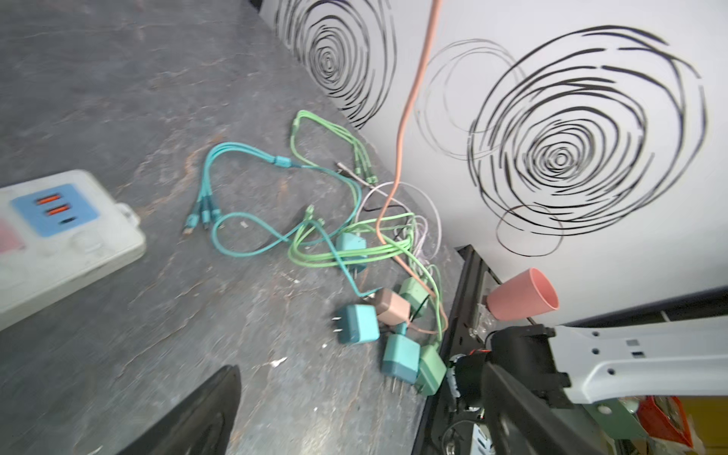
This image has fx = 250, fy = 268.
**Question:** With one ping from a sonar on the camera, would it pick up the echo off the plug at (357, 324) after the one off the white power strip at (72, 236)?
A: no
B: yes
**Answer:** B: yes

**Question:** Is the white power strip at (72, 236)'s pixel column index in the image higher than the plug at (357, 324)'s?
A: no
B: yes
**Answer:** A: no

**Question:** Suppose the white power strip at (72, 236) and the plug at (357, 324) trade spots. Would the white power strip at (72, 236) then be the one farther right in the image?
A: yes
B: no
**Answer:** A: yes

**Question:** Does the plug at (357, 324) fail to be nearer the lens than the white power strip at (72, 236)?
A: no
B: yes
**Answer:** B: yes

